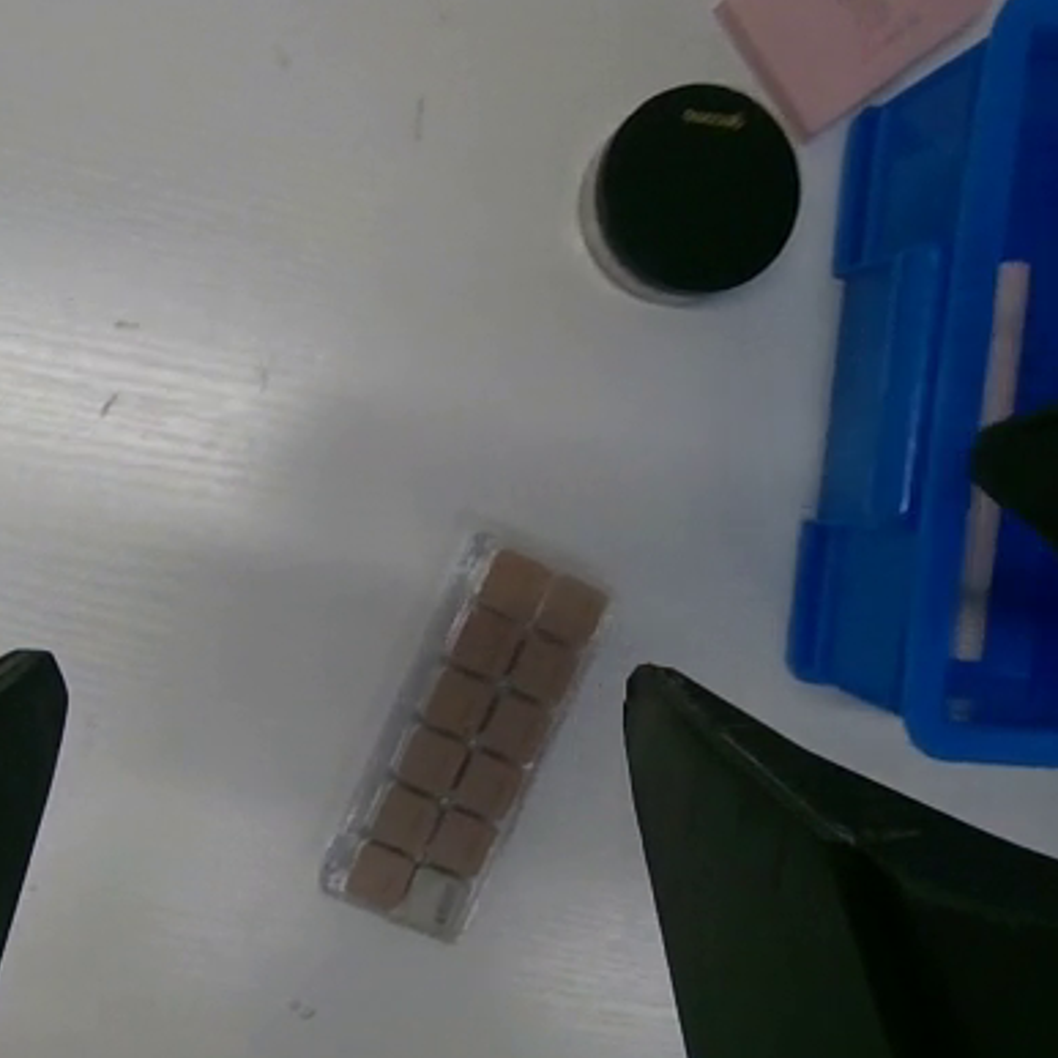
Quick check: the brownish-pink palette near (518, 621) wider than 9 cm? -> No.
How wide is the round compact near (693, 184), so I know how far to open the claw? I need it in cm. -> 6.6 cm.
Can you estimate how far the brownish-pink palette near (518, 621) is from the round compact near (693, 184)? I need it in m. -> 0.143 m.
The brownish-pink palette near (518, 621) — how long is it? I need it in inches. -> 5.0 in.
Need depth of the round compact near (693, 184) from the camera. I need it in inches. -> 12.6 in.
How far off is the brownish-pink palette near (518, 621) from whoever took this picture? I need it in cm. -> 34.4 cm.
